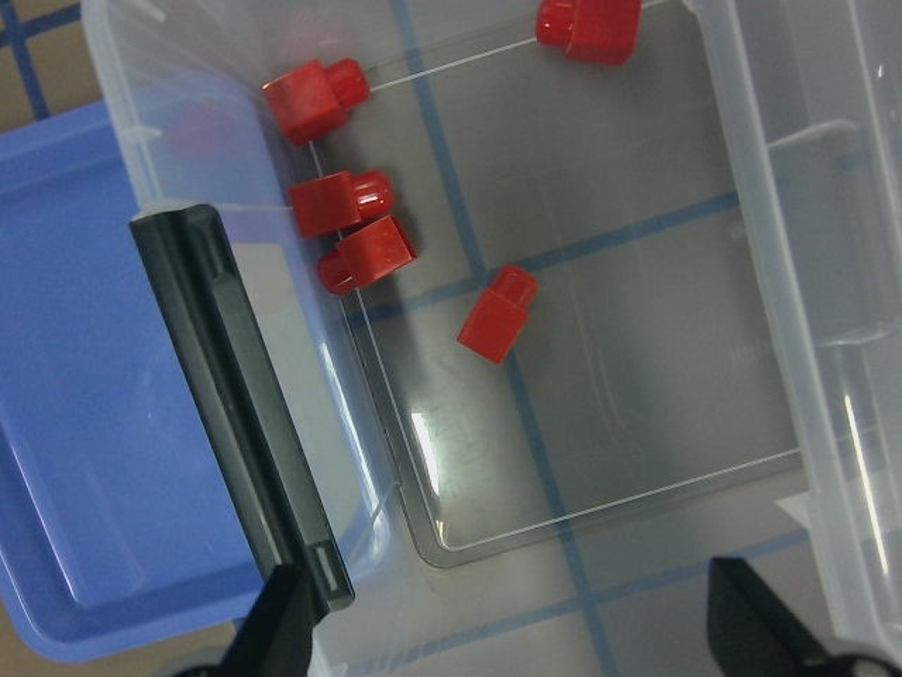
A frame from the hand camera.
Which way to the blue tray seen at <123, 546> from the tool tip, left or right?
Hmm, left.
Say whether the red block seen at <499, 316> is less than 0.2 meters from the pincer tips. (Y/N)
N.
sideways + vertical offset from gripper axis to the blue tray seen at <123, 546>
You'd move 9.7 inches to the left and 4.7 inches down.
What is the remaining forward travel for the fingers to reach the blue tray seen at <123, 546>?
It's 11.1 inches.
